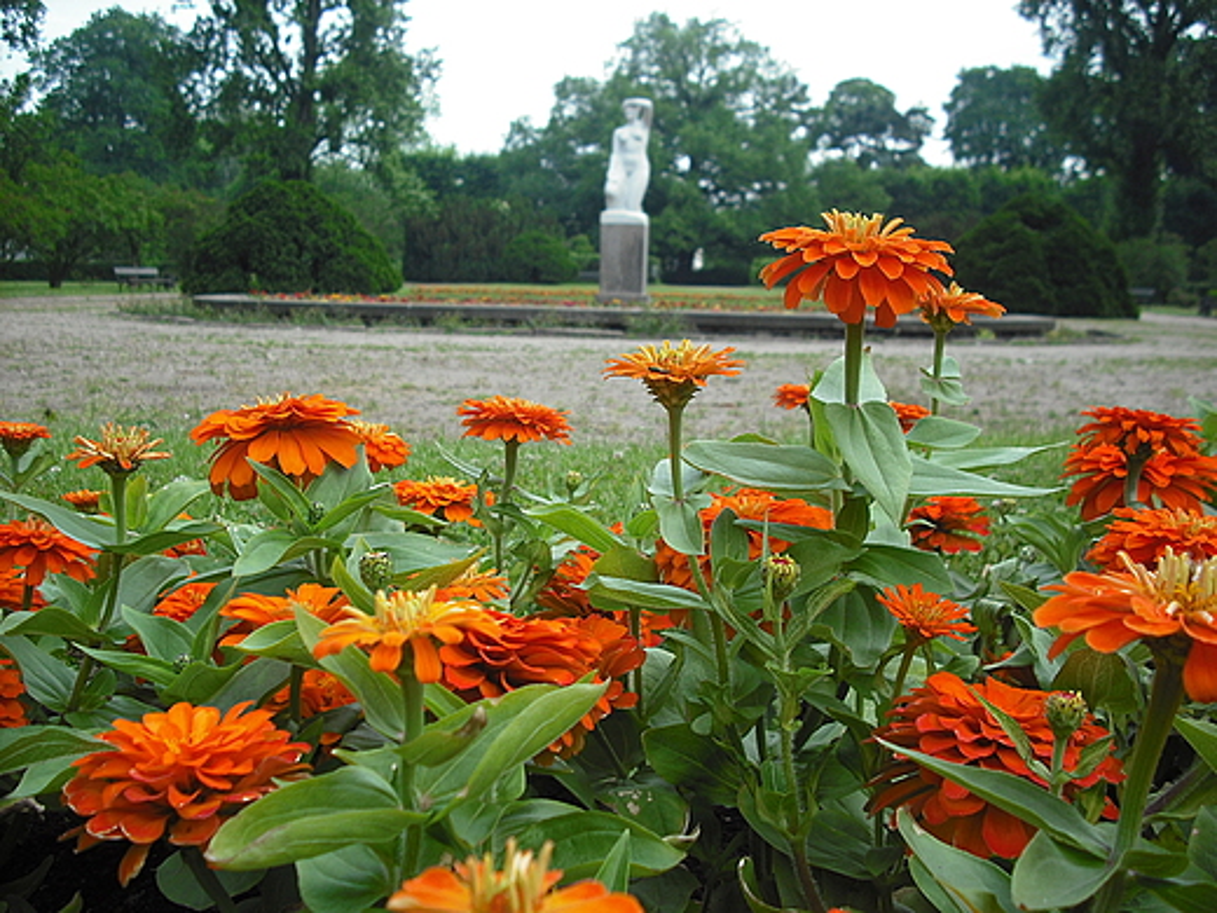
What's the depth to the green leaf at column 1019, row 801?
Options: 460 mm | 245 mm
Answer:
460 mm
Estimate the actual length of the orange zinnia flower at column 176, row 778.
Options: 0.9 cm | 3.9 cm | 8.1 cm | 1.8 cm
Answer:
8.1 cm
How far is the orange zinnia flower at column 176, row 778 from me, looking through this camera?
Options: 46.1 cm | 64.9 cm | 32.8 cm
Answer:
46.1 cm
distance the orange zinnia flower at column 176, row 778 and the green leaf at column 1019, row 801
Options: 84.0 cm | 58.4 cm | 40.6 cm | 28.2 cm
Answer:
28.2 cm
